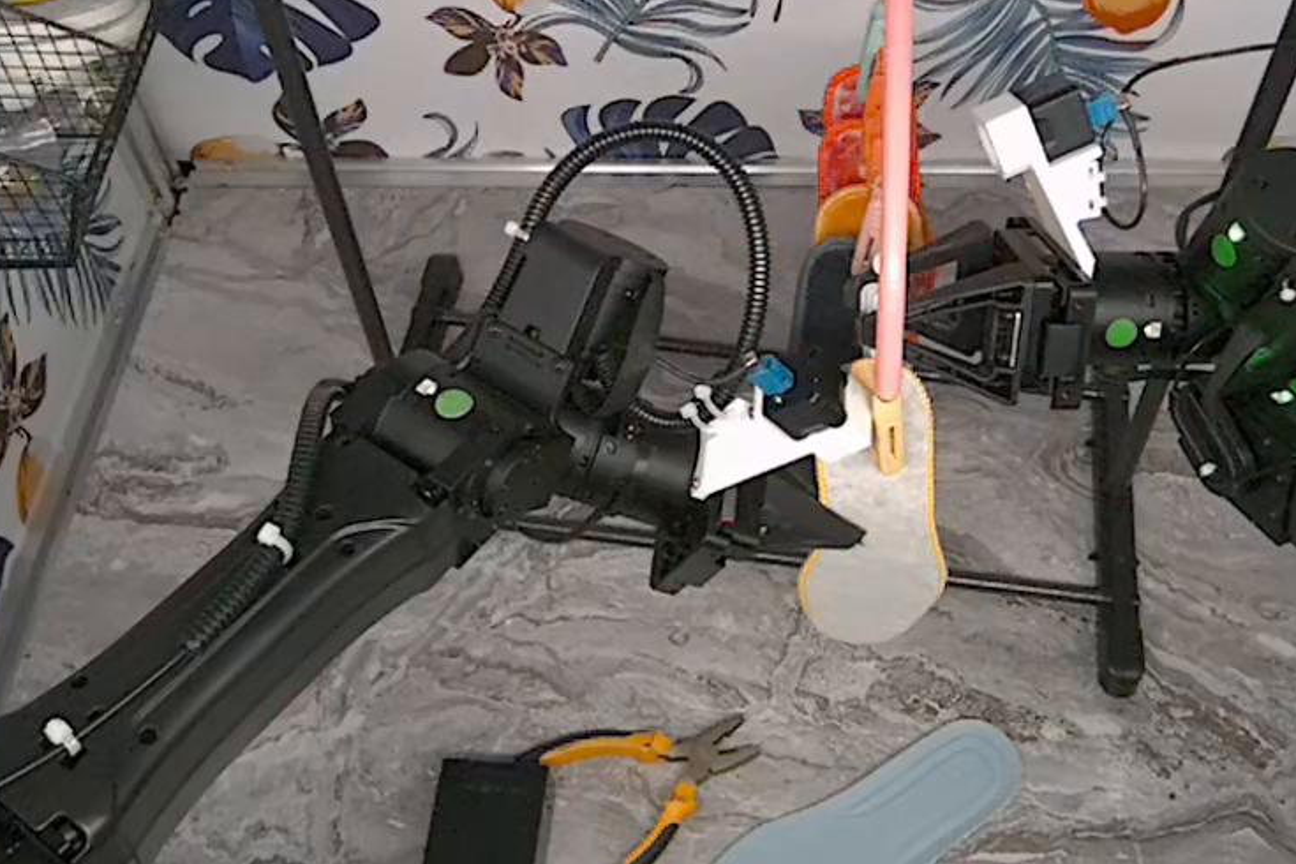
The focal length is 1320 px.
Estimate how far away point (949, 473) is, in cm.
104.7
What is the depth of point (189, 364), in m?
1.105
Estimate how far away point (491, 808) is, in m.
0.831
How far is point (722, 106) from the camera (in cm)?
121.9
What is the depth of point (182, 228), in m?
1.219
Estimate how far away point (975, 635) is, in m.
0.953
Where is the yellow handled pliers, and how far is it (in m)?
(704, 753), 0.884 m
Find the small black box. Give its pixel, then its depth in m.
(482, 836), 0.826 m
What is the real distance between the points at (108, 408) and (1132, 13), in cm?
93.9
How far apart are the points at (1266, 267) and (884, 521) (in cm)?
22.6
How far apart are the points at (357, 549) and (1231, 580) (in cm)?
71.2
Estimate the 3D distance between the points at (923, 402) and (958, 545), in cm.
37.6
